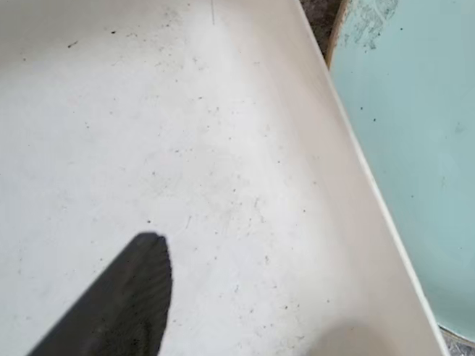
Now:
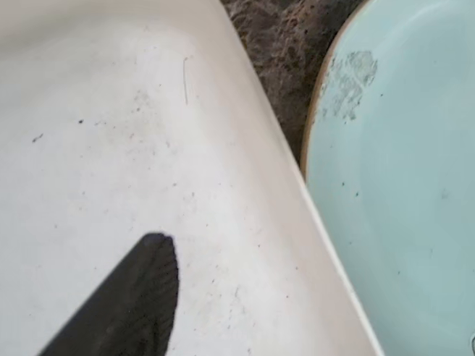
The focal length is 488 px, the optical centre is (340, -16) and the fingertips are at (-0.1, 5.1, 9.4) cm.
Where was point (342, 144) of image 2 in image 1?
[361, 71]
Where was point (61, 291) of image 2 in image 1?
[91, 187]
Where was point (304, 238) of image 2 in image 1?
[336, 161]
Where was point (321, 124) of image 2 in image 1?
[343, 50]
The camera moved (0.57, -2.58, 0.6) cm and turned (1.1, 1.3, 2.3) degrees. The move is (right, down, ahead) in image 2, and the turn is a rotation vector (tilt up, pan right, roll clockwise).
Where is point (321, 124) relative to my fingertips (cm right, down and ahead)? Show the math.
Match in image 1: (343, 50)
Lens distortion: small
Without the rotation = (343, 50) rotated by (-1.1, -1.3, -2.3) degrees = (335, 60)
Shift in y = 60 - 124 = -64 px
Pixels from centre = 60 - (-16) = 76 px
Depth = (focal length * move down - pixels from centre * move ahead) / shift = (488 * (-2.58) - 76 * 0.6) / (-64) = (-1259.04 - 45.6) / (-64) = -1304.64 / (-64) = 20.4 cm
Right of the camera ~ -0.8 cm
Down from the camera ~ 5.5 cm
Offset = (right, down, depth) - fingertips = (-0.8, 5.5, 20.4) - (-0.1, 5.1, 9.4) = (-0.7, 0.4, 11.0) cm
Between the fingers? no
